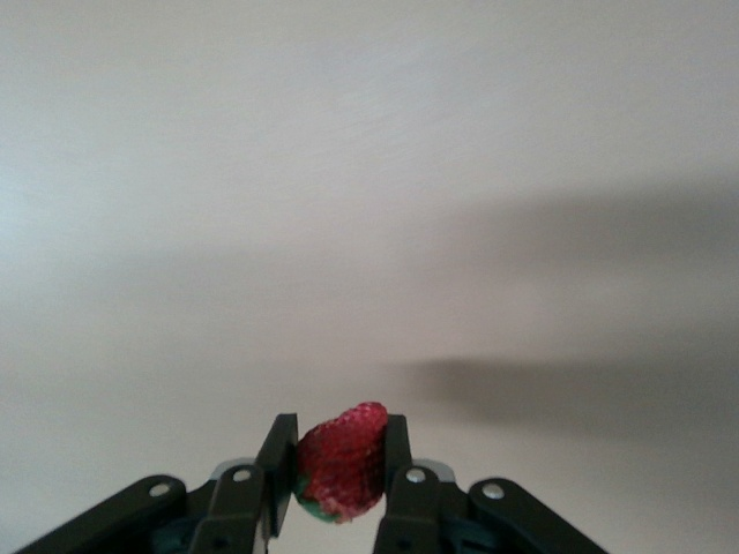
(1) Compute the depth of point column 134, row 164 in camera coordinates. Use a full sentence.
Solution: The camera sees point column 134, row 164 at a depth of 233 millimeters.
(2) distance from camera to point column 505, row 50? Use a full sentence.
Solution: The distance from the camera to point column 505, row 50 is 168 millimeters.
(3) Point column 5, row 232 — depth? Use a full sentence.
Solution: In this image, the depth of point column 5, row 232 is roughly 278 millimeters.
